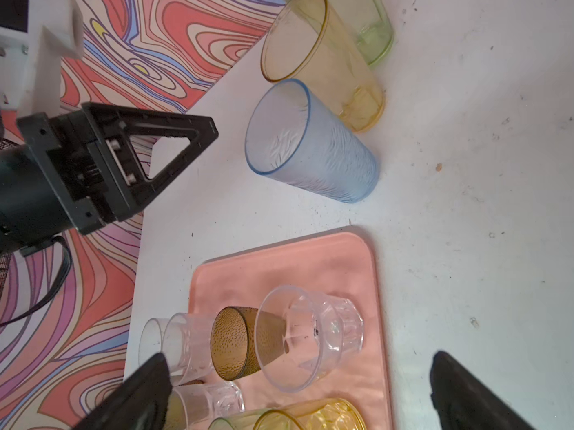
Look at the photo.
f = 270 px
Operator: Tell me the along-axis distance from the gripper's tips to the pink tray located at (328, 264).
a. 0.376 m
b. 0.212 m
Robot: b
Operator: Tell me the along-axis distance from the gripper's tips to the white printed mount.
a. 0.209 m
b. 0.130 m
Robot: b
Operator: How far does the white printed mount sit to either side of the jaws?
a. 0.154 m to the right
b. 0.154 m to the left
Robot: b
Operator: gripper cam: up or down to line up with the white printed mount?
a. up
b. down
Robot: a
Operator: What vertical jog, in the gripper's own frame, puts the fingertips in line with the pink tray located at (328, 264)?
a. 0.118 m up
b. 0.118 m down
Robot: b
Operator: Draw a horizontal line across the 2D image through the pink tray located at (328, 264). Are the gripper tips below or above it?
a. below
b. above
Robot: a
